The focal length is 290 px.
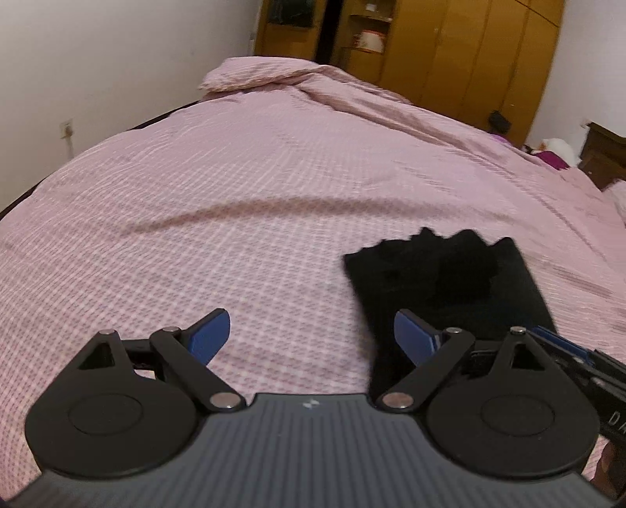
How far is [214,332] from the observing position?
121mm

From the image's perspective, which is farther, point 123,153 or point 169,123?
point 169,123

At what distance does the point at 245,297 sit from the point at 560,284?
508 millimetres

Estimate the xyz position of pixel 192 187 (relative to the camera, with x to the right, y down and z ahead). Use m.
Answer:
(-0.155, -0.077, 0.353)

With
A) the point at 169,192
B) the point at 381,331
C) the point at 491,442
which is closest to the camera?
the point at 491,442

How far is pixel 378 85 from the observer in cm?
234.6

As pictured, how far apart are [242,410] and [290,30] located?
10.552 ft

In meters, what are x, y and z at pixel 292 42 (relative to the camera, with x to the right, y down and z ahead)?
(-0.200, -2.070, 2.436)

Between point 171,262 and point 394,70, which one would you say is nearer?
point 171,262

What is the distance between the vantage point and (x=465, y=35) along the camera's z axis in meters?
1.823

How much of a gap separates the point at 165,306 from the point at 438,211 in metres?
0.410

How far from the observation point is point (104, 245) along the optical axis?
0.829ft

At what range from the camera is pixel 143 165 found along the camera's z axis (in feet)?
1.270

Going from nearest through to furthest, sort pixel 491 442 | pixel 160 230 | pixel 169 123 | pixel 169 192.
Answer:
pixel 491 442
pixel 160 230
pixel 169 192
pixel 169 123

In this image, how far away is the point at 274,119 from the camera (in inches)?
25.46

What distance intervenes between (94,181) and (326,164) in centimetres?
38.1

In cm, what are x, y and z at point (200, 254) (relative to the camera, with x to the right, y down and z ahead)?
(-11.1, 0.8, 27.7)

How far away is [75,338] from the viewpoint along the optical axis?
0.559 feet

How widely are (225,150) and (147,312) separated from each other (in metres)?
0.338

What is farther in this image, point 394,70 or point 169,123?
point 394,70

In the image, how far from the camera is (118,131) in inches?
54.44

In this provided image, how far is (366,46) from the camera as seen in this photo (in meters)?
2.245

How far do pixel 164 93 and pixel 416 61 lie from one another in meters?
2.096
